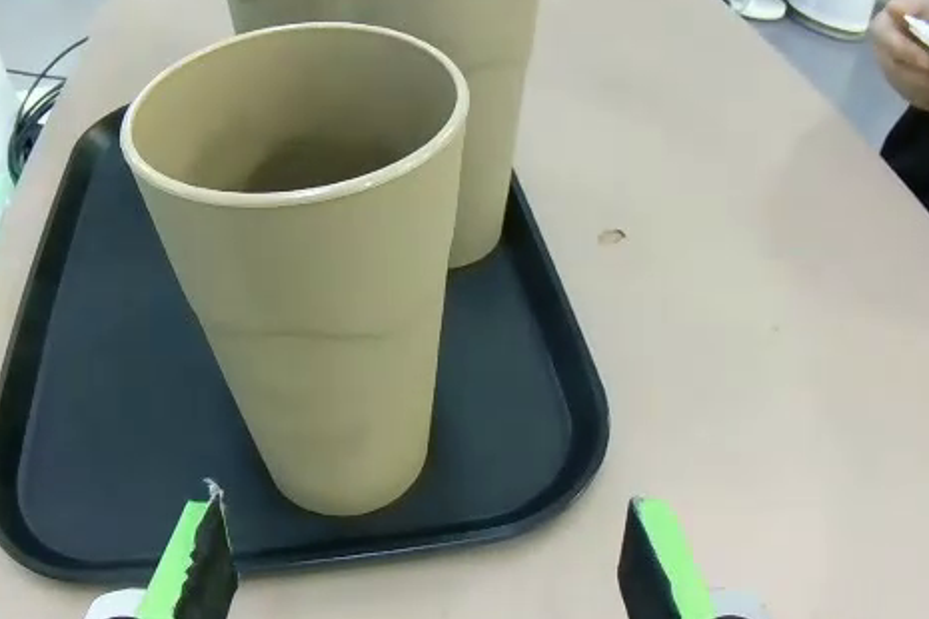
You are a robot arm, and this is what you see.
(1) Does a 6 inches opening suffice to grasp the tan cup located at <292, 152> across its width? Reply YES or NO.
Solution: YES
